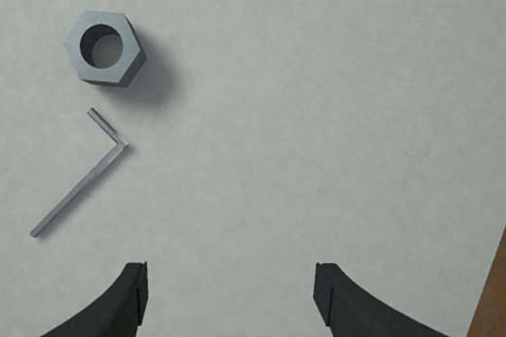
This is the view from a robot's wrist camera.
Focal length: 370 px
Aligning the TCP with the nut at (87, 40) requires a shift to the left.
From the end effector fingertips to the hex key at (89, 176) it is 12.7 cm.
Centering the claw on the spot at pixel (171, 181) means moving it 3.2 cm to the left and 0.9 cm up.
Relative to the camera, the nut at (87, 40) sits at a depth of 21.7 cm.
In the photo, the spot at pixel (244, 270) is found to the right of the gripper.
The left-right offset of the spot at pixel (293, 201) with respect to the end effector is 4.5 cm to the right.
